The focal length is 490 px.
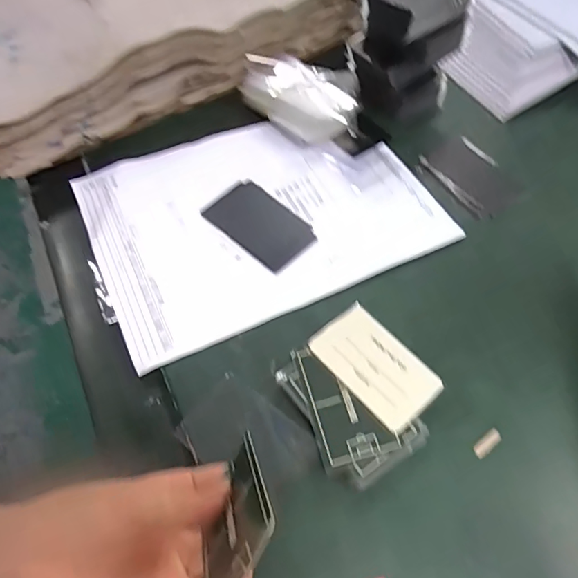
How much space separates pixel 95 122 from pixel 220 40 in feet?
0.47

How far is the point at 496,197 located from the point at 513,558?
302 mm

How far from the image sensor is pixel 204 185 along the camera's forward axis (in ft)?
1.46

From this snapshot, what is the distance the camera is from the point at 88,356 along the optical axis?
37.3 centimetres

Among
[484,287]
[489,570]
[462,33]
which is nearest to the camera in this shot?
[489,570]

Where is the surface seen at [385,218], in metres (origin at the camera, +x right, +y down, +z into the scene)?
(0.086, -0.063, 0.433)

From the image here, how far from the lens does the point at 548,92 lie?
0.51 m

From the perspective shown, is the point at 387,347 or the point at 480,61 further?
the point at 480,61

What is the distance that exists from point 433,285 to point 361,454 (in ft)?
0.51

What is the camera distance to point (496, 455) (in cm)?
33.2

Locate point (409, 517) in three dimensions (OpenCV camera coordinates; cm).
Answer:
(7.7, 14.5, 30.9)

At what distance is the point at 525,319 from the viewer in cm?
38.5

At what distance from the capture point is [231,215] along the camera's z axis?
43.5cm

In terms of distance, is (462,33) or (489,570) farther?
(462,33)

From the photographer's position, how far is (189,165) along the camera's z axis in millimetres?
458

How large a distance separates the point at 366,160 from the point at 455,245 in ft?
0.40

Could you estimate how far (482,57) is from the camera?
1.655 feet

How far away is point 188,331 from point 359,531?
183 millimetres

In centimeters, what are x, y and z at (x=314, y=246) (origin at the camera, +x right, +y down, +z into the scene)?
(2.2, -3.6, 41.6)

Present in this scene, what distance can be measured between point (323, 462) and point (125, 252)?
0.23 meters

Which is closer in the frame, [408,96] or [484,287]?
[484,287]

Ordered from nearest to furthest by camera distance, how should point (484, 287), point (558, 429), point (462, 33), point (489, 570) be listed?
point (489, 570) < point (558, 429) < point (484, 287) < point (462, 33)

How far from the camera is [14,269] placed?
1.33 m
